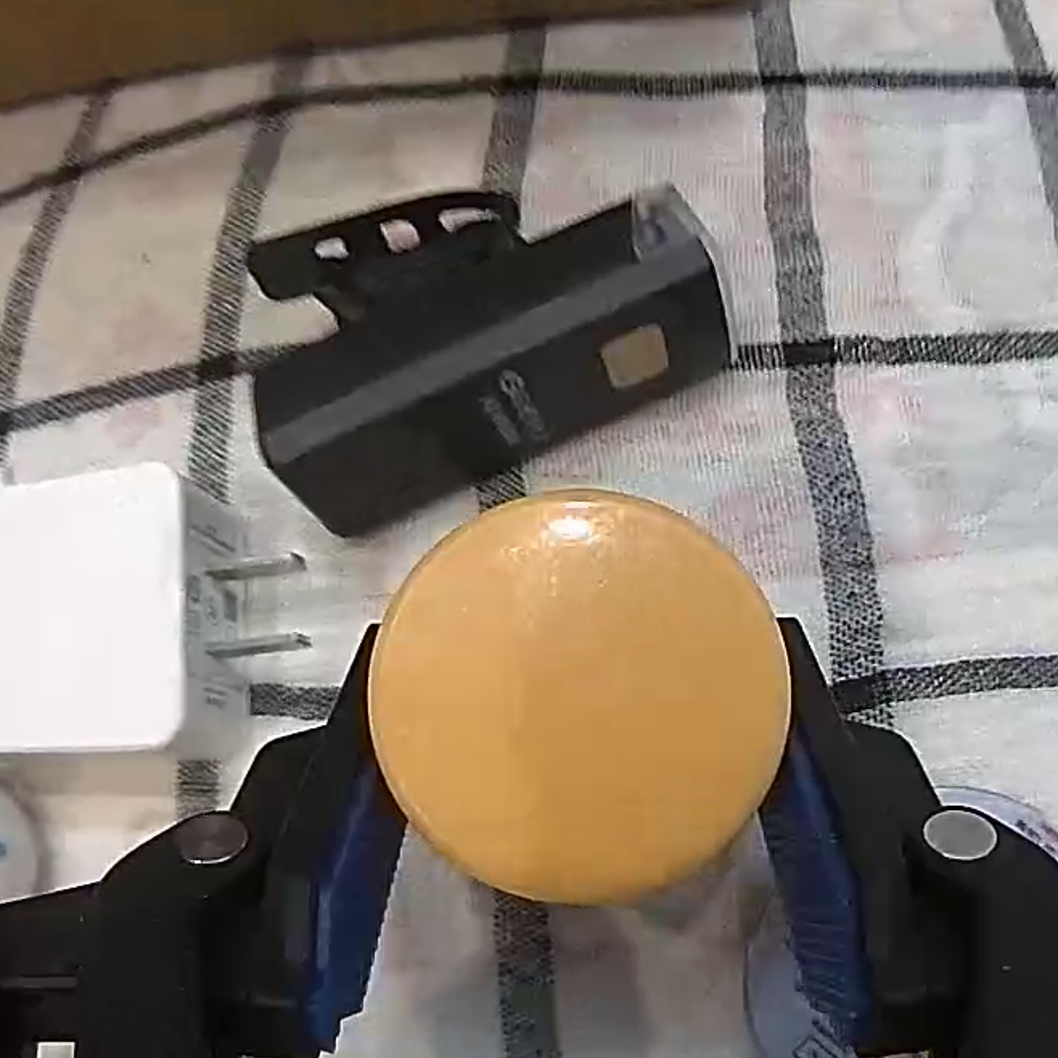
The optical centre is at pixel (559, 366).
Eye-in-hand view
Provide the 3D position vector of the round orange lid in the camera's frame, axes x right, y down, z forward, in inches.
(0.0, 1.0, 3.5)
